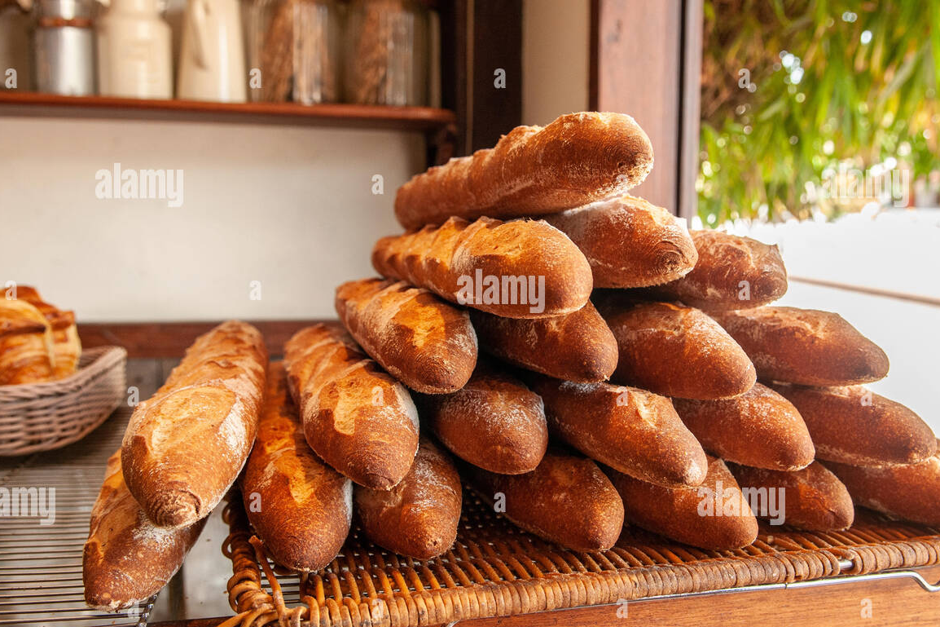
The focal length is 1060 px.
How far are the baguette at (x=532, y=171) and the point at (x=773, y=59) from each other in meters? Round it. -> 1.4 m
How far are the croissant at (x=57, y=333) and the glass jar at (x=295, y=40) from each other in meters? Round it. -> 0.6 m
How far are the metal canister at (x=63, y=39) and the ceramic jar with lid at (x=133, y=39) from each other in meters? Round it. -> 0.1 m
How far are the point at (x=287, y=293) and the point at (x=493, y=116) from each other in meters? Round it. -> 0.5 m
Is the camera closer to the croissant at (x=57, y=333) than to the glass jar at (x=295, y=40)? -> yep
